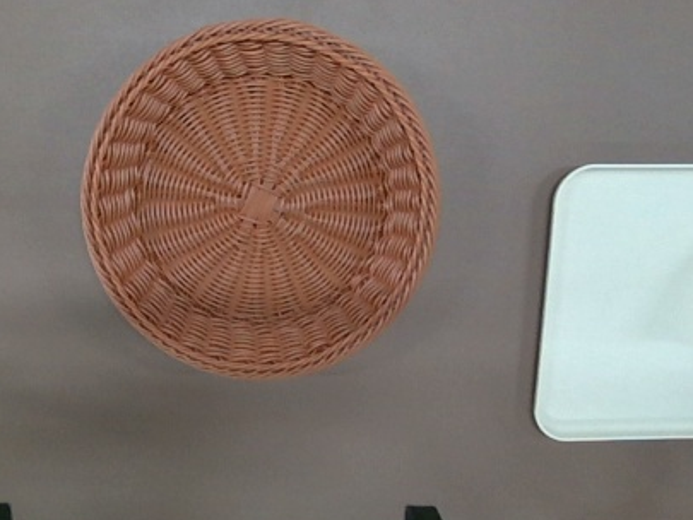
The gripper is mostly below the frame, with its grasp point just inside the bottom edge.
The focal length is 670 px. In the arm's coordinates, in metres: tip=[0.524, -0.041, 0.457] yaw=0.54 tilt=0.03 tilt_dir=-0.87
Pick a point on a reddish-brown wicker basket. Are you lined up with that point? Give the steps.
Reddish-brown wicker basket: pixel (260, 175)
Going straight down, the gripper lands at: (244, 264)
Offset right in the picture ≈ 0.016 m
Offset up in the picture ≈ 0.079 m
Picture right, in the arm's axes = (cos(yaw), sin(yaw)) = (cos(0.54), sin(0.54)) = (0.858, 0.514)
Picture up, in the arm's axes = (-sin(yaw), cos(yaw)) = (-0.514, 0.858)
Move = offset right * picture right + offset up * picture up = 0.016 * (0.858, 0.514) + 0.079 * (-0.514, 0.858) = (-0.027, 0.076) m
Goal = tip + move = (0.524, -0.041) + (-0.027, 0.076) = (0.497, 0.035) m
Length of the move = sqrt((-0.027)^2 + 0.076^2) = 0.081 m
Lined up (within 0.02 m)? 0.081 >= 0.02, so no
